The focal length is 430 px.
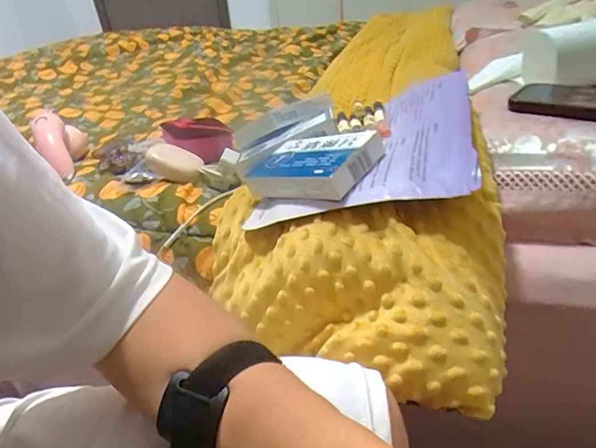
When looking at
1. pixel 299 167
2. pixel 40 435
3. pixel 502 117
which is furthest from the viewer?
pixel 502 117

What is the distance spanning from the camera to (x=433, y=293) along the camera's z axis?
335mm

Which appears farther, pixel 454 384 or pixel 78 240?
pixel 454 384

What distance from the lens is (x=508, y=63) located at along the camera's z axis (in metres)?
0.682

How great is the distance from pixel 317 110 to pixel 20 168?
0.429 metres

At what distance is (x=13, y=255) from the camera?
0.680 feet

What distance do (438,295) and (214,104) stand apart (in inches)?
26.60

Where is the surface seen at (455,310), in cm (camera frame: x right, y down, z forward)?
(12.2, 6.7, 32.9)

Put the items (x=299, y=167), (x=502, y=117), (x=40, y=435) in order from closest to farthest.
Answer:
(x=40, y=435)
(x=299, y=167)
(x=502, y=117)

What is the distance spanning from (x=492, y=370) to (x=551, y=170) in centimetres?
21.2

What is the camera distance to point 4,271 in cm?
20.8

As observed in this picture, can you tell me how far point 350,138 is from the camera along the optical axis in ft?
1.382

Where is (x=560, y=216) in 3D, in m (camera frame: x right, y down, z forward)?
(0.250, -0.007, 0.404)

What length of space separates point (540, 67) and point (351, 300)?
46.7cm

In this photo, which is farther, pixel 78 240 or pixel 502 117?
pixel 502 117

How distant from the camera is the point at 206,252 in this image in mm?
480

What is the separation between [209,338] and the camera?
244 millimetres

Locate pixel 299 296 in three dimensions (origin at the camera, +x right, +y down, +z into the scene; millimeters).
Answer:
(2, 66, 390)

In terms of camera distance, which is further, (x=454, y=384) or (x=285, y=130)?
(x=285, y=130)

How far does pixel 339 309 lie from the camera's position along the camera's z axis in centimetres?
38.6

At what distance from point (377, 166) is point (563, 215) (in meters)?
0.182

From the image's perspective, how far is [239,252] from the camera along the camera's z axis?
45.4cm

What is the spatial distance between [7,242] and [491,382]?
328 millimetres
